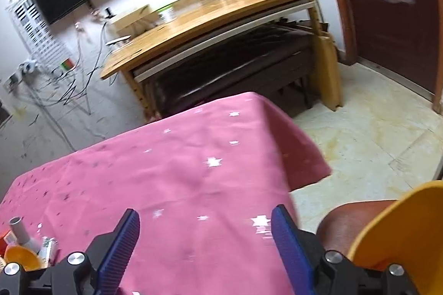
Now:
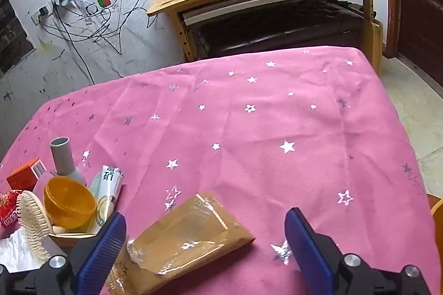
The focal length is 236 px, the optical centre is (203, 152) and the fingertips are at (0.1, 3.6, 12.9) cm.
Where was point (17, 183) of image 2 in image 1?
out of view
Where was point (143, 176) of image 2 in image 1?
[70, 242]
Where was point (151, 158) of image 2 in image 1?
[75, 228]
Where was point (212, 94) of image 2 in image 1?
[119, 169]
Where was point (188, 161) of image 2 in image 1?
[95, 230]
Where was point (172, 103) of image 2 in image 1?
[93, 179]
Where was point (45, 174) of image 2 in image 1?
[11, 243]
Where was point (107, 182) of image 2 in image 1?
[46, 248]
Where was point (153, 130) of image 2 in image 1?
[79, 205]
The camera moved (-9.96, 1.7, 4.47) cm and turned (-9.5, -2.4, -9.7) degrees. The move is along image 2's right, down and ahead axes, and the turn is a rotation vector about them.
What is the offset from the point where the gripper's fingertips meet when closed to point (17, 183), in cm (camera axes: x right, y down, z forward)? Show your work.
Match in image 1: out of view, so can't triangulate
Depth ≈ 21.8 cm
Right of the camera ≈ -22.7 cm
Down from the camera ≈ 3.8 cm
From the fingertips = (right, down, depth) - fingertips = (-22.7, 3.8, 21.8) - (0.1, 3.6, 12.9) = (-22.8, 0.2, 8.9) cm
Would the fingertips close on that exact spot? no
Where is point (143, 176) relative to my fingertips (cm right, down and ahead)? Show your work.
Match in image 1: (70, 242)
Lens distortion: too large to triangulate
Depth ≈ 18.9 cm
Right of the camera ≈ -5.0 cm
Down from the camera ≈ 2.0 cm
From the fingertips = (right, down, depth) - fingertips = (-5.0, 2.0, 18.9) - (0.1, 3.6, 12.9) = (-5.1, -1.6, 6.0) cm
Would the fingertips close on that exact spot? no
